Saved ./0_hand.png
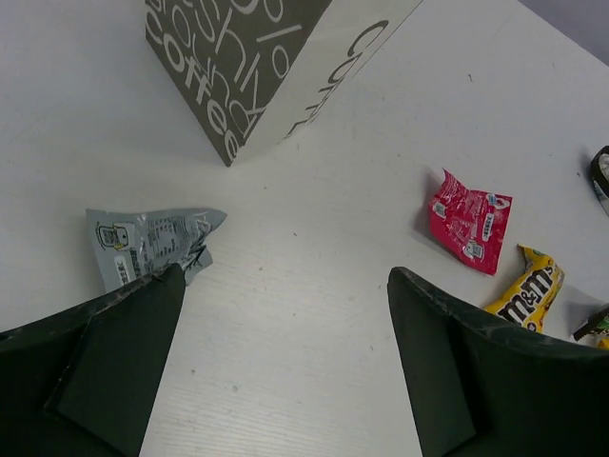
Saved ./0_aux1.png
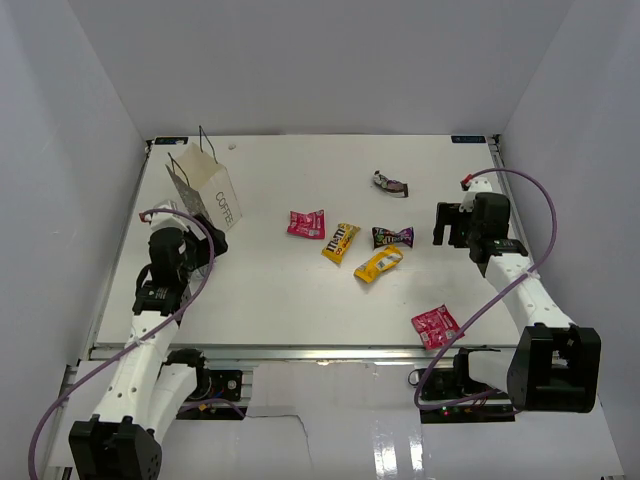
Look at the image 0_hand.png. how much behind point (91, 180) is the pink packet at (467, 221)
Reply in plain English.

Along the optical axis, the pink packet at (467, 221) is offset behind point (91, 180) by 11.6 centimeters.

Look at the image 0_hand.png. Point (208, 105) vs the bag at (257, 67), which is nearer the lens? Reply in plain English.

Depth-wise, of point (208, 105) and the bag at (257, 67), the nearer is the bag at (257, 67).

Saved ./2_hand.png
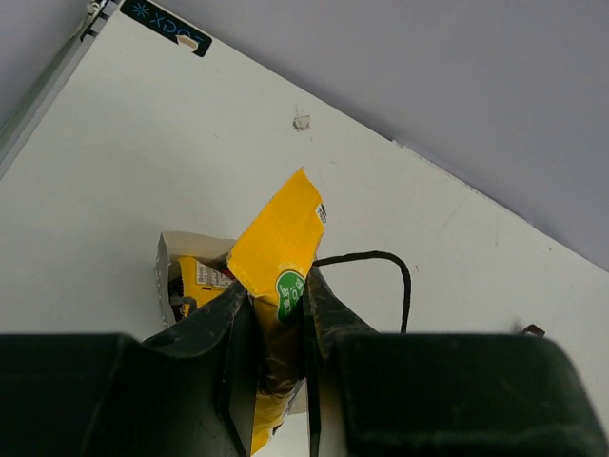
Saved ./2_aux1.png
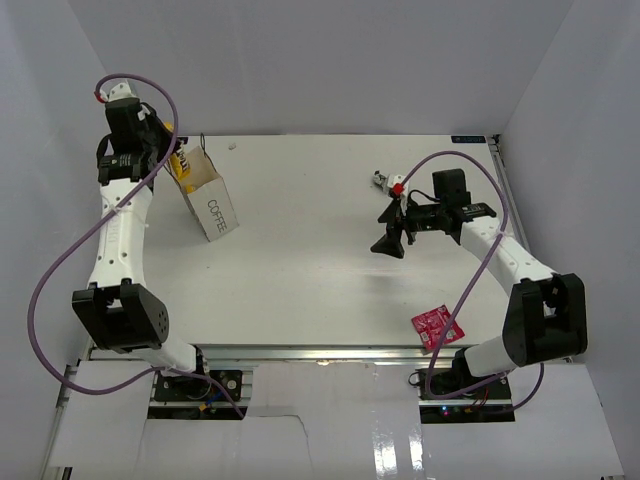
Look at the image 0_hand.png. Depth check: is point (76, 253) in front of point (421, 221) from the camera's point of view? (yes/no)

yes

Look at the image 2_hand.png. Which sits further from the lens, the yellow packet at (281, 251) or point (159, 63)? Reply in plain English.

Comparing the yellow packet at (281, 251) and point (159, 63), the more distant object is point (159, 63).

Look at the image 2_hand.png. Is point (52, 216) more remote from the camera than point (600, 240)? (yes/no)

no

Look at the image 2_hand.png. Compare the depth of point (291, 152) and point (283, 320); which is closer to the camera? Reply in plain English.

Measured from the camera, the closer of point (291, 152) and point (283, 320) is point (283, 320).

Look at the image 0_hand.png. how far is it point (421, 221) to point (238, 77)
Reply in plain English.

The real-world distance between point (421, 221) and point (238, 77) is approximately 23.9 centimeters.

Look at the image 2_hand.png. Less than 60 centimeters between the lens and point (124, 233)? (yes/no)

yes

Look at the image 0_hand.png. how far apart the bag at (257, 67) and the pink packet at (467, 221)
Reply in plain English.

The direct distance between the bag at (257, 67) and the pink packet at (467, 221) works out to 28.4 centimeters.

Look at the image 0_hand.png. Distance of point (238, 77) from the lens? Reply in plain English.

The camera is separated from point (238, 77) by 22.3 centimeters.

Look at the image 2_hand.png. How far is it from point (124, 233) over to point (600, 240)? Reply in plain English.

The straight-line distance between point (124, 233) and point (600, 240) is 75.3 centimeters.

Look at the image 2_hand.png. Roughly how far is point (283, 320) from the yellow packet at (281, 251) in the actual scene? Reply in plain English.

The segment joining point (283, 320) and the yellow packet at (281, 251) has a length of 2.0 centimeters.

